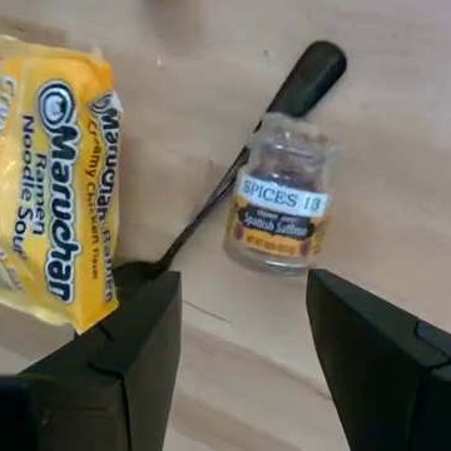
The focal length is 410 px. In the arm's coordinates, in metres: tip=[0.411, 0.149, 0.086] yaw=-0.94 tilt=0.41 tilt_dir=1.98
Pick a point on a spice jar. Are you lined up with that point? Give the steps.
Spice jar: at (278, 209)
Going straight down, the gripper lands at: (295, 238)
Offset right in the picture ~ -0.007 m
Offset up in the picture ~ 0.010 m
Picture right, in the arm's axes = (cos(yaw), sin(yaw)) = (cos(-0.94), sin(-0.94)) = (0.590, -0.808)
Picture up, in the arm's axes = (-sin(yaw), cos(yaw)) = (0.808, 0.590)
Move = offset right * picture right + offset up * picture up = -0.007 * (0.590, -0.808) + 0.010 * (0.808, 0.590) = (0.004, 0.012) m
Target = tip + move = (0.411, 0.149) + (0.004, 0.012) = (0.415, 0.161) m
Distance to move = sqrt(0.004**2 + 0.012**2) = 0.013 m
Lined up (within 0.02 m)? 0.013 < 0.02, so yes
